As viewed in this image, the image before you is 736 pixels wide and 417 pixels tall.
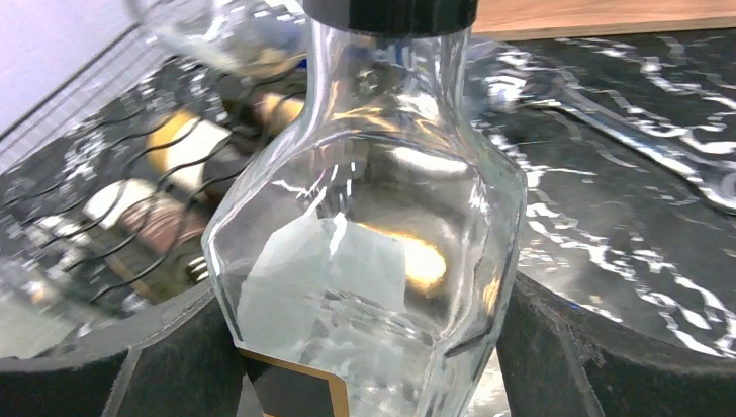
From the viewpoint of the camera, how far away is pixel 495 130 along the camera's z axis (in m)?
0.411

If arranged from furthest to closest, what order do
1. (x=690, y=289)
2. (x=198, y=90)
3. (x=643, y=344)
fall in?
(x=198, y=90), (x=690, y=289), (x=643, y=344)

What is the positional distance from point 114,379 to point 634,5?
52.9cm

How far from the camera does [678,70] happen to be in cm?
38.9

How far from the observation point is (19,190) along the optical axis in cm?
57.6

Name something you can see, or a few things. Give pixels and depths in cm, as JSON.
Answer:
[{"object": "bottle", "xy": [384, 173], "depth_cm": 8.7}]

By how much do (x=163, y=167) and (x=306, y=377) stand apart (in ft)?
1.210

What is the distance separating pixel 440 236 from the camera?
0.086 m

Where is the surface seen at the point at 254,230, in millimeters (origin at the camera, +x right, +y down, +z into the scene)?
(-23, 4, 90)

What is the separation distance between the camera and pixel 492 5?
0.492 m

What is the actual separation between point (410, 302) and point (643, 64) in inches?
17.10

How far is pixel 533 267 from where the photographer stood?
32.9 centimetres

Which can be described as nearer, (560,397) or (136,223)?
(560,397)

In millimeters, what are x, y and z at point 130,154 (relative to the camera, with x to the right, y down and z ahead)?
(-296, -67, 553)

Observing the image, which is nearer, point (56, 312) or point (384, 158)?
point (384, 158)

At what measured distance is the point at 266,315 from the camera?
3.65 inches

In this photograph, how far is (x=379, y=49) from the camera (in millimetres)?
79
